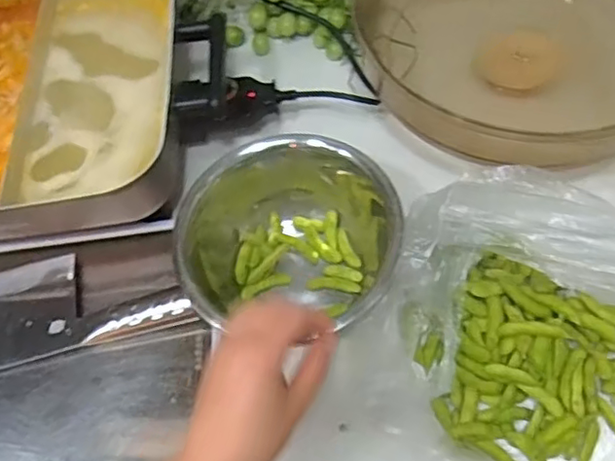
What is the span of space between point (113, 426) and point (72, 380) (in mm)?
58

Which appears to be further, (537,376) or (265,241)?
(265,241)

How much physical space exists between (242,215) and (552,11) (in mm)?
407

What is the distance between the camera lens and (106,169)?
591mm

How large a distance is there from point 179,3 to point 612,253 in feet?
1.775

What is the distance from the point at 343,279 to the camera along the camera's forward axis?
59.1cm

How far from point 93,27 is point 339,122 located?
0.974ft

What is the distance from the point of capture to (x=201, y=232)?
592mm

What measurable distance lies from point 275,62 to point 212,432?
19.37 inches

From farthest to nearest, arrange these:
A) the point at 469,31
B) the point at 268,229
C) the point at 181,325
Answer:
1. the point at 469,31
2. the point at 268,229
3. the point at 181,325

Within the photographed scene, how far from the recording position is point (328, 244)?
60.2 cm

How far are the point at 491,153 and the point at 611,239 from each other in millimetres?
163

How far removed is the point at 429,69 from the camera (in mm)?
705

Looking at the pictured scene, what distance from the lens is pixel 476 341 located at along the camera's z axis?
20.48 inches

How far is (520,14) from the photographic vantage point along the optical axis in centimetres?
66.9

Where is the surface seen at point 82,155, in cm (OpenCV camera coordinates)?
(-22.2, -7.4, 60.2)

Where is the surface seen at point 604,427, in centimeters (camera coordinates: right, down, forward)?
(24.4, 16.2, 49.9)

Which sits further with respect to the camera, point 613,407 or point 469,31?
point 469,31

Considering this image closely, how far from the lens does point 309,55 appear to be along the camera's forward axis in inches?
29.08

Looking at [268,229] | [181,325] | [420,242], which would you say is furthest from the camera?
[268,229]

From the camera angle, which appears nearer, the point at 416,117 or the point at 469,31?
the point at 416,117

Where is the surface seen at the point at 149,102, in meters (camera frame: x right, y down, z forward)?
(-0.159, -0.129, 0.613)

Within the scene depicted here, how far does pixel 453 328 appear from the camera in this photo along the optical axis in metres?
0.504
